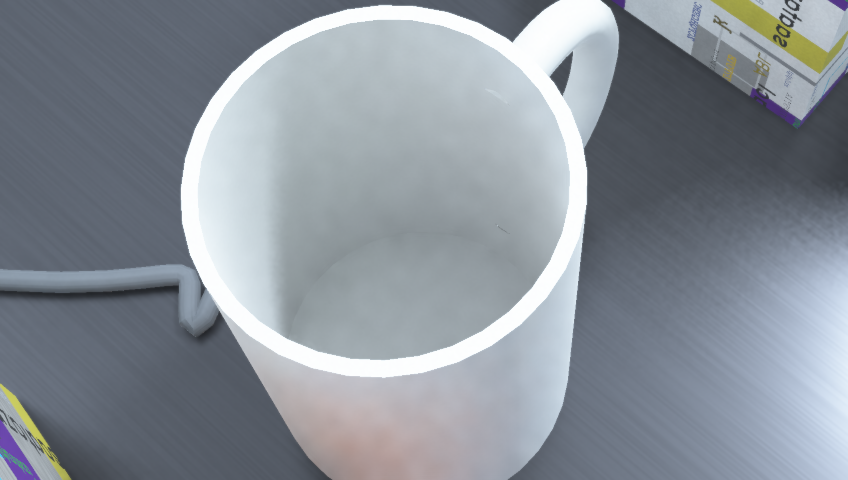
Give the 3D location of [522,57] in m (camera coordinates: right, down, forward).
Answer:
(0.018, -0.034, 0.263)

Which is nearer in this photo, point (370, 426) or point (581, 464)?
point (370, 426)

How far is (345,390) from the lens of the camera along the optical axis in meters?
0.25

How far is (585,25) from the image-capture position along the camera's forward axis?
28.6 centimetres

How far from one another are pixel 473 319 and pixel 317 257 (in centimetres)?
4.2

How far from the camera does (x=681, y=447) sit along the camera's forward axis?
1.126ft

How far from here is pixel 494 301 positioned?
0.36 metres

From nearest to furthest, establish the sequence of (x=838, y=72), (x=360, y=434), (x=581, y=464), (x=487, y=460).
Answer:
(x=360, y=434) → (x=487, y=460) → (x=581, y=464) → (x=838, y=72)

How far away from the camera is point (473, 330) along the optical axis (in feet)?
1.16

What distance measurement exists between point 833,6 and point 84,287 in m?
0.20

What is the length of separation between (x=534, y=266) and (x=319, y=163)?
62 millimetres

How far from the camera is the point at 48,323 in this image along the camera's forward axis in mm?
366

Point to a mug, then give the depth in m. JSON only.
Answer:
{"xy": [404, 231], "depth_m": 0.363}

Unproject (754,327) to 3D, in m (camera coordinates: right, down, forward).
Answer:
(0.082, 0.022, 0.353)

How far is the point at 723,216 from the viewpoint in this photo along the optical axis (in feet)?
1.20

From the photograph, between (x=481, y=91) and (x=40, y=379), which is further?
(x=40, y=379)

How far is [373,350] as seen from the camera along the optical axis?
353 mm

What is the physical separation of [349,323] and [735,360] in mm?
96
